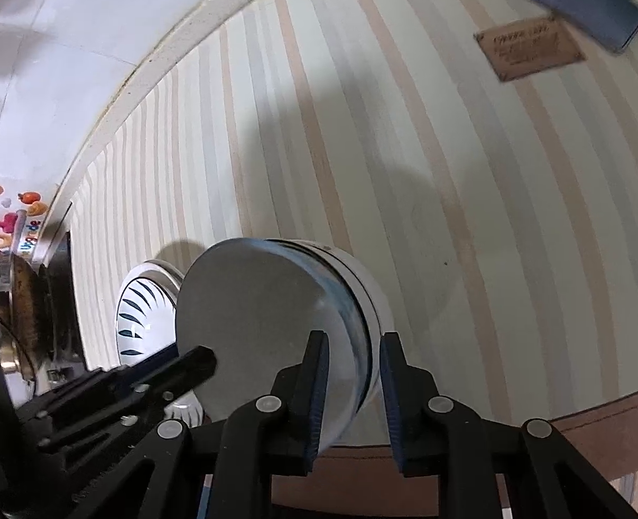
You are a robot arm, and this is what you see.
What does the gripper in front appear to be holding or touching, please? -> Possibly the edge of a round metal dish.
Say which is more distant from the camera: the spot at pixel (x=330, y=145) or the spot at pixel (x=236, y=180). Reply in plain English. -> The spot at pixel (x=236, y=180) is further away.
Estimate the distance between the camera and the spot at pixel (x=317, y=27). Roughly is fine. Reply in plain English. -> Looks like 250mm.
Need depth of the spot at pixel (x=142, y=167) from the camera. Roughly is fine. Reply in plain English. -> About 394mm from the camera.
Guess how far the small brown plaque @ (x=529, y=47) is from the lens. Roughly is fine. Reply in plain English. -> Maybe 160mm.
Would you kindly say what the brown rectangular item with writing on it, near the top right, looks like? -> It looks like a small brown label or patch on the striped cloth.
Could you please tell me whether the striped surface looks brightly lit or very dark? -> Brightly lit, with soft shadows.
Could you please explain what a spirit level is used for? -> It is used to check whether a surface is perfectly horizontal or vertical.
